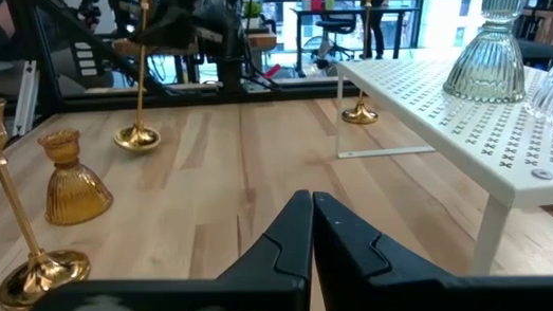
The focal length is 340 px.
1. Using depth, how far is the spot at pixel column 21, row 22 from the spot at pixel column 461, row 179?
I'd say 77.4 centimetres.
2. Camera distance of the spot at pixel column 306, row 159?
Looks like 50.2 centimetres.
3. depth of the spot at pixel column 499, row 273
Roughly 29.7 centimetres.
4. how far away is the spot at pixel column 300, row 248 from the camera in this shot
Its depth is about 6.9 centimetres.
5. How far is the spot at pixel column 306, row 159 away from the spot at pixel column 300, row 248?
Just about 43.5 centimetres.
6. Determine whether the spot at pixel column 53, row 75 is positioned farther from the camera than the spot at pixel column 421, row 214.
Yes
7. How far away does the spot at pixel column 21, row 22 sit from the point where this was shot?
Approximately 62.4 centimetres.
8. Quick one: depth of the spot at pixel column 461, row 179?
The camera is 43.9 centimetres from the spot at pixel column 461, row 179.
